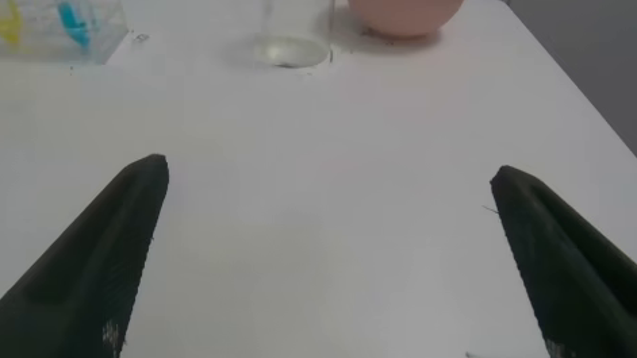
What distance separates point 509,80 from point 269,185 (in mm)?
295

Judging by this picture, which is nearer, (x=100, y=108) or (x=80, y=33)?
(x=100, y=108)

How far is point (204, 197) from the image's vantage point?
1.013 ft

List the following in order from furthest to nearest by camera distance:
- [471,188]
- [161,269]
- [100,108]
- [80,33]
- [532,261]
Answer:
[80,33] > [100,108] > [471,188] > [161,269] > [532,261]

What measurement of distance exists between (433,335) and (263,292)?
0.098 metres

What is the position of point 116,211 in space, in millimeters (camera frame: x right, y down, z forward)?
(-44, 7, 94)

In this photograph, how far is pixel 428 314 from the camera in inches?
9.88

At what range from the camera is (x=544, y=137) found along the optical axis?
1.296ft

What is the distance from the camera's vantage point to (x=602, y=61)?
73.1 centimetres

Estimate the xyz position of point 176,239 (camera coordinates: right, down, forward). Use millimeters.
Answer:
(-92, 39, 278)

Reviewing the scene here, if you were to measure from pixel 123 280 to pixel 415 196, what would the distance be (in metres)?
0.261

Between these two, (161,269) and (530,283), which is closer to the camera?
(530,283)

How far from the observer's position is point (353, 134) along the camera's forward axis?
378 mm

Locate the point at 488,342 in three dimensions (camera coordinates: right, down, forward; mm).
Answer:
(92, 89, 240)

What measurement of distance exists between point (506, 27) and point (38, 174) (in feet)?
1.810

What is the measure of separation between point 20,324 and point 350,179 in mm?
279

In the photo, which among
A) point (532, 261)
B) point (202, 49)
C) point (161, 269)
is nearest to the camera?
point (532, 261)

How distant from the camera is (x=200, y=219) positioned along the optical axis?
0.293m

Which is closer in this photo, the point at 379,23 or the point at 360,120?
the point at 360,120

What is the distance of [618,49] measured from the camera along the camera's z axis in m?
0.717

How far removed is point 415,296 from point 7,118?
366 millimetres

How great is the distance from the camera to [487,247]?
0.292 metres

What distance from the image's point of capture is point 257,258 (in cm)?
27.1
